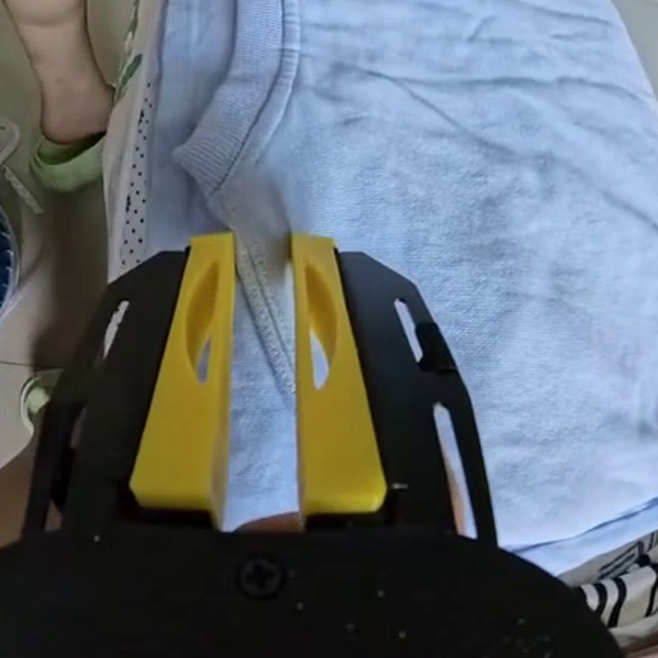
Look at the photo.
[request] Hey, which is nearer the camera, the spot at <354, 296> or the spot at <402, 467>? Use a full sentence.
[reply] Between the spot at <354, 296> and the spot at <402, 467>, the one closer to the camera is the spot at <402, 467>.
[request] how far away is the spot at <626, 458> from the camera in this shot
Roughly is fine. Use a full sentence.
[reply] The depth of the spot at <626, 458> is 9 in.
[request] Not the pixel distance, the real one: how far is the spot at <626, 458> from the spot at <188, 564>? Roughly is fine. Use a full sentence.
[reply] Taking depth into account, the spot at <626, 458> and the spot at <188, 564> are 10 in apart.
